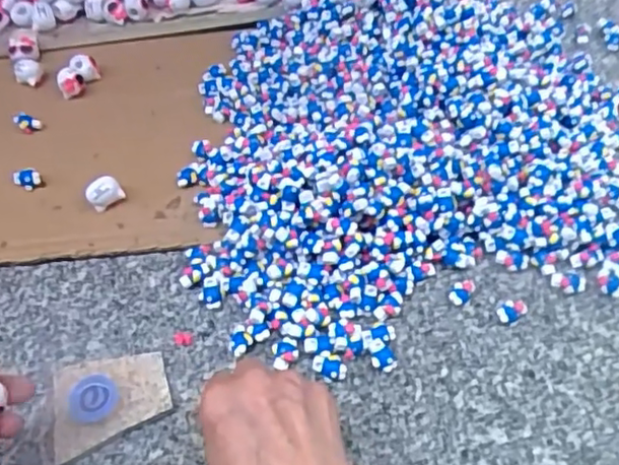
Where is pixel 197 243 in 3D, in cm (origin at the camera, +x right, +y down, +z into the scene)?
(-8.5, 0.8, 49.7)

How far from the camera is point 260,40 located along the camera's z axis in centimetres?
62.7

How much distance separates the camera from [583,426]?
16.08 inches

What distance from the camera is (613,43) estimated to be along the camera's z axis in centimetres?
62.0

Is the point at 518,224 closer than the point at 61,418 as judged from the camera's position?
No

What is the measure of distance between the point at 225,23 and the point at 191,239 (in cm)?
26.2

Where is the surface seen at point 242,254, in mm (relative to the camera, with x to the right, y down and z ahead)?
(-49, 16, 478)

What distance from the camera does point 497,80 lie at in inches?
20.37

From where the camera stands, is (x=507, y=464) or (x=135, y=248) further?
(x=135, y=248)

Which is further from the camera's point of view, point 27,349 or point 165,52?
point 165,52

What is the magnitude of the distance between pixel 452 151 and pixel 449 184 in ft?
0.086

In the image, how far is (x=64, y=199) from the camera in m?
0.527

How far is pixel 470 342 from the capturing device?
1.468 feet

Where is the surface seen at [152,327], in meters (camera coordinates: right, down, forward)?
(-0.111, 0.067, 0.463)

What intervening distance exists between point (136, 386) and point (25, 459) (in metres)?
0.079

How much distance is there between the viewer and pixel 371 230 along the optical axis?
470 millimetres

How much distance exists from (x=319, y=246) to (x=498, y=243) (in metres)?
0.133

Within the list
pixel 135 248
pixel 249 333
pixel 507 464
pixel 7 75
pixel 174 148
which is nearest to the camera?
pixel 507 464

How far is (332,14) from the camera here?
0.603 meters

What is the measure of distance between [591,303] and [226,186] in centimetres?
28.3

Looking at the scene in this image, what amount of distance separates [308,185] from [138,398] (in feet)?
0.630

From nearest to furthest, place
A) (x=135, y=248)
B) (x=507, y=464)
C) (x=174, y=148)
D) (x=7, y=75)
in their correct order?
(x=507, y=464) → (x=135, y=248) → (x=174, y=148) → (x=7, y=75)

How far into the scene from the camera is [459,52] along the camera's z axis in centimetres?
53.7
